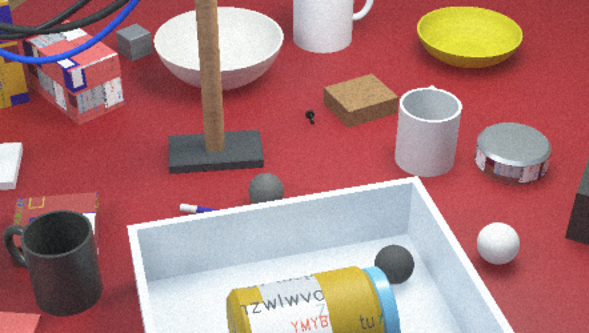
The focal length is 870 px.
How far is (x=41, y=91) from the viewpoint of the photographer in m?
1.151

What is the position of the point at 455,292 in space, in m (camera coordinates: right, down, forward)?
(0.153, 0.120, 0.833)

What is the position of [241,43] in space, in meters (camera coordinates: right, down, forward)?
(-0.075, -0.175, 1.235)

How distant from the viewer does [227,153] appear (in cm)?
103.4

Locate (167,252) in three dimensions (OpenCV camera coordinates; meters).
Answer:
(-0.127, 0.086, 0.865)

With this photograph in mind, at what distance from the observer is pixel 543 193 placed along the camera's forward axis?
100.1 cm

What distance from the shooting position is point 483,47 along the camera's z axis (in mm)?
1255

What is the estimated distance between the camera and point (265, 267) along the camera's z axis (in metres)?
0.900

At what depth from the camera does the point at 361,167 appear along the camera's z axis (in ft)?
3.408

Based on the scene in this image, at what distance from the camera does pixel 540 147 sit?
101.3 cm

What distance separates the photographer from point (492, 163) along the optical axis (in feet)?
3.292

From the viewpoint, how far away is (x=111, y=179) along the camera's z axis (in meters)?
1.019
